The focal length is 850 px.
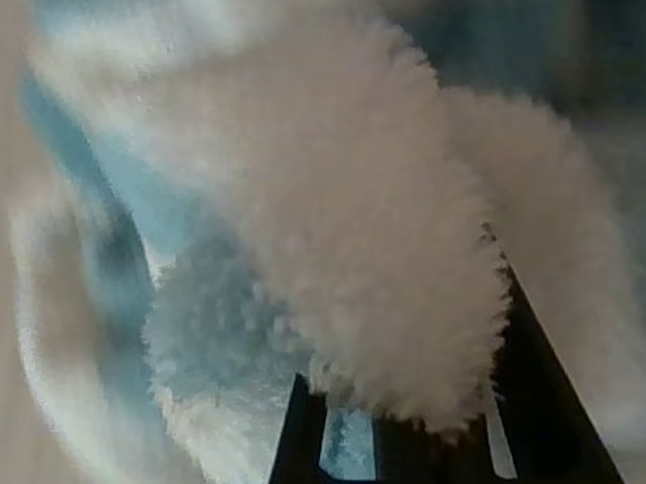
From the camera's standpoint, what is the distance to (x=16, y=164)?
0.338m

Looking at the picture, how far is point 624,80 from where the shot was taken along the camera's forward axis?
190mm

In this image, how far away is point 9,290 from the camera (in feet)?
1.107

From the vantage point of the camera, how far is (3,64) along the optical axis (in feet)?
1.127

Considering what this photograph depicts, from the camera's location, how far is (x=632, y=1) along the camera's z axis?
0.185 meters

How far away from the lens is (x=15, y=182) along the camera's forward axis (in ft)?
1.107
